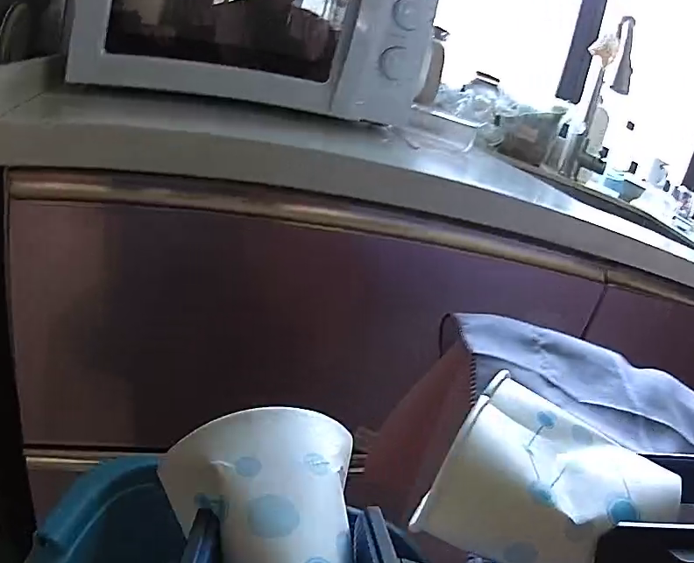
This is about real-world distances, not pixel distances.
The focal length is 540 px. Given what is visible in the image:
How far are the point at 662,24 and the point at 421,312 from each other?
149.8 centimetres

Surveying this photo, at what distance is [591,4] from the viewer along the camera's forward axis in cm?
124.8

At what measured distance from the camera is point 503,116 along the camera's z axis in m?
1.131

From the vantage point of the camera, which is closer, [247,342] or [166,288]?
[166,288]

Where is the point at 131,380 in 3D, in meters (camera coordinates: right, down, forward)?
(-0.234, 0.102, 0.544)

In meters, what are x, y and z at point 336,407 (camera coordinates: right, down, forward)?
(-0.013, 0.154, 0.647)

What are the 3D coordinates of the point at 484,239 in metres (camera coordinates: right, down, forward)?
(0.156, -0.051, 0.602)

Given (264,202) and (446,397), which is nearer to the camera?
(446,397)

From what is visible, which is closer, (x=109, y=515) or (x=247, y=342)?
(x=109, y=515)

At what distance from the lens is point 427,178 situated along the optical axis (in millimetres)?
545

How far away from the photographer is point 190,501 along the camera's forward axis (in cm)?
11.3

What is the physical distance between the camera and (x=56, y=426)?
53.9 cm

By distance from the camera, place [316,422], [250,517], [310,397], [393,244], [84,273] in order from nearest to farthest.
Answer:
1. [250,517]
2. [316,422]
3. [84,273]
4. [393,244]
5. [310,397]

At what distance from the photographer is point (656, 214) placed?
131.3cm

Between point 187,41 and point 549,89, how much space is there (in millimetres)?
1076

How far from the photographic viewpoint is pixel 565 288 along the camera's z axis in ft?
2.223

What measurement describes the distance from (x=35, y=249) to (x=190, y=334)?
18.4 cm

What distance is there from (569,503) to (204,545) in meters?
0.106

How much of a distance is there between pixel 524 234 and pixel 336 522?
563 millimetres

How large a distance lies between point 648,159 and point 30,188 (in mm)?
1520

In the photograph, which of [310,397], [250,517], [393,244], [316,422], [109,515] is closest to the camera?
[250,517]

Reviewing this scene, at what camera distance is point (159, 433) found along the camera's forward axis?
1.930ft

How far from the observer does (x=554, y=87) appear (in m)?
1.343
